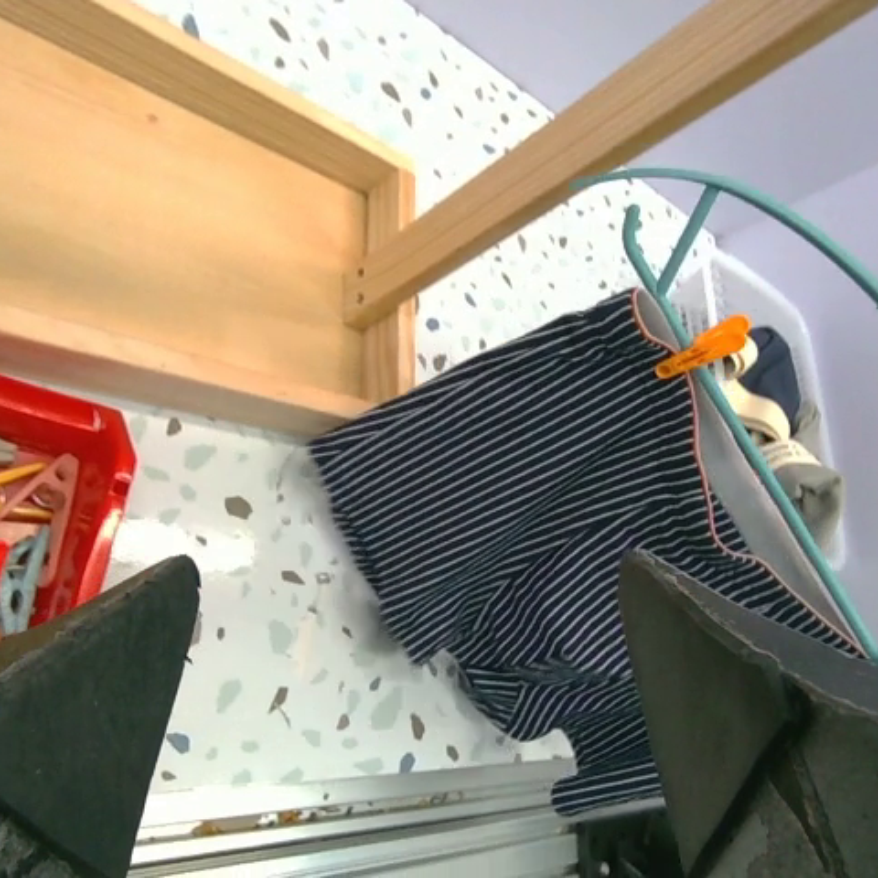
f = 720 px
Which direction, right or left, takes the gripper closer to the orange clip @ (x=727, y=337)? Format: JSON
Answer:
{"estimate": "right"}
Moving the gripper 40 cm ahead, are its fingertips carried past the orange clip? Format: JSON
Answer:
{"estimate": true}
